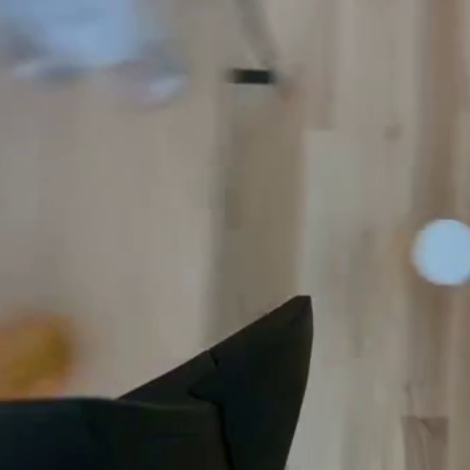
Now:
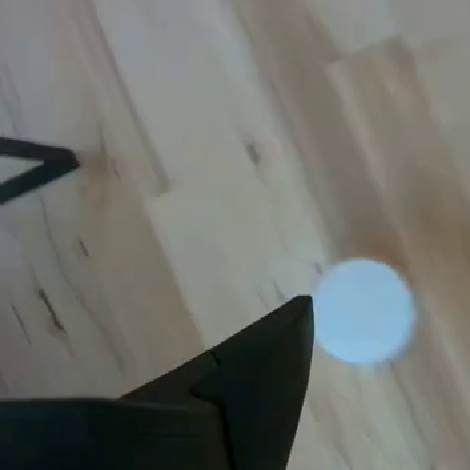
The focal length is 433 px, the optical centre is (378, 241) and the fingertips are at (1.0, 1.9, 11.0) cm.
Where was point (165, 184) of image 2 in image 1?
[325, 123]
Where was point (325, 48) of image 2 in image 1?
[466, 96]
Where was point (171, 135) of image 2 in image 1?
[345, 94]
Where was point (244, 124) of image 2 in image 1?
[396, 110]
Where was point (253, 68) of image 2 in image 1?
[418, 84]
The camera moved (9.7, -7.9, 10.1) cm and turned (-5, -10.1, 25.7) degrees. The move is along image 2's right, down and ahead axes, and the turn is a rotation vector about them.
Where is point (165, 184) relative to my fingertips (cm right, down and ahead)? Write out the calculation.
Same point in image 1: (325, 123)
Lens distortion: small
Corrected for the turn = (325, 123) rotated by (5, 10.1, -25.7) degrees = (344, 103)
Parallax in x = 344 - 165 = 179 px
Pixels from centre = 344 - 378 = -34 px
Depth = (focal length · move right - pixels from centre · move ahead) / parallax = (433 · 9.7 - (-34) · 10.1) / 179 = (4200.1 - (-343.4)) / 179 = 4543.5 / 179 = 25.4 cm
Right of the camera = (x - centre x) · depth / focal length = (165 - 378) · 25.4 / 433 = -12.5 cm
Down from the camera = (y - centre y) · depth / focal length = (184 - 241) · 25.4 / 433 = -3.3 cm
Offset = (right, down, depth) - fingertips = (-12.5, -3.3, 25.4) - (1.0, 1.9, 11.0) = (-13.5, -5.2, 14.4) cm
Between the fingers? no
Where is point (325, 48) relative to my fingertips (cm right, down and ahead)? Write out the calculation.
Same point in image 1: (466, 96)
Lens distortion: small
Corrected for the turn = (466, 96) rotated by (5, 10.1, -25.7) degrees = (464, 3)
Parallax in x = 464 - 325 = 139 px
Pixels from centre = 464 - 378 = 86 px
Depth = (focal length · move right - pixels from centre · move ahead) / parallax = (433 · 9.7 - 86 · 10.1) / 139 = (4200.1 - 868.6) / 139 = 3331.5 / 139 = 24.0 cm
Right of the camera = (x - centre x) · depth / focal length = (325 - 378) · 24.0 / 433 = -2.9 cm
Down from the camera = (y - centre y) · depth / focal length = (48 - 241) · 24.0 / 433 = -10.7 cm
Offset = (right, down, depth) - fingertips = (-2.9, -10.7, 24.0) - (1.0, 1.9, 11.0) = (-3.9, -12.6, 13.0) cm
Between the fingers? no
